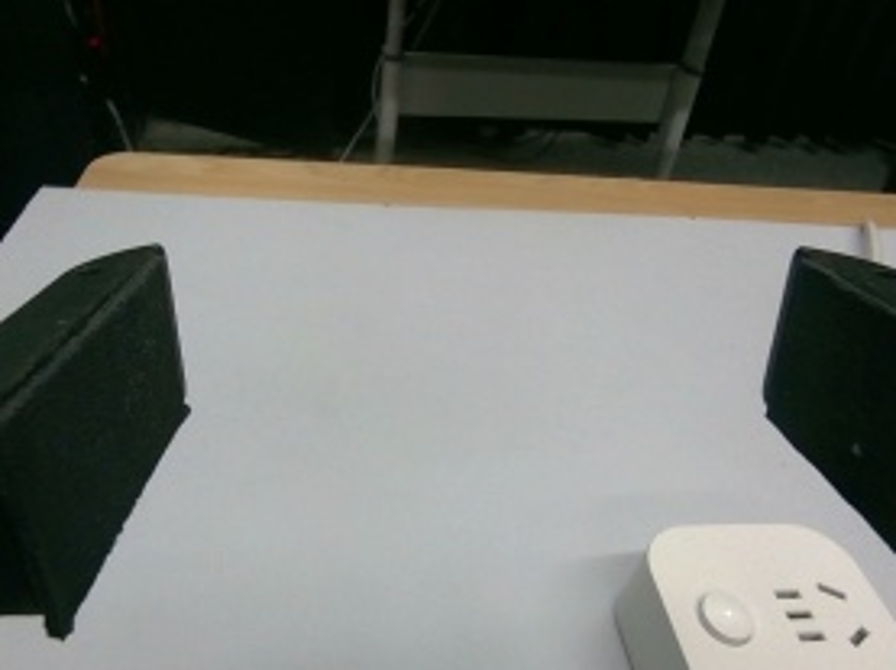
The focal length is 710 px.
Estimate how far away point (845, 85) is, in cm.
241.6
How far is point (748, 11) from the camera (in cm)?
225.3
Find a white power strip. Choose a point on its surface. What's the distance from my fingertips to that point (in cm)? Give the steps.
Where the fingertips would meet: pixel (486, 326), depth: about 11.2 cm
White power strip: pixel (755, 619), depth: about 19.6 cm
Forward = object depth - fingertip depth = 19.6 - 11.2 = 8.4 cm
Right of the fingertips: about 8.3 cm
Down from the fingertips: about 8.4 cm
Distance = sqrt(forward^2 + right^2 + down^2) = sqrt(8.4^2 + 8.3^2 + 8.4^2) = 14.5 cm
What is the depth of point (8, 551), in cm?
6.6
